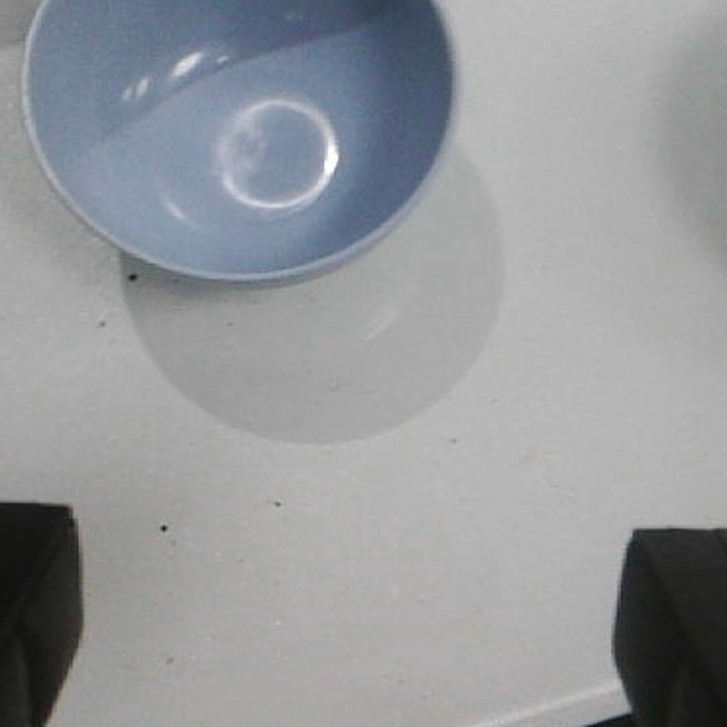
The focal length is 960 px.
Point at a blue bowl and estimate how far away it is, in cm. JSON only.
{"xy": [240, 91], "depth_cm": 35.0}
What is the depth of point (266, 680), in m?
0.307
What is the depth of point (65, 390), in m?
0.329
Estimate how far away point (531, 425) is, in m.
0.328
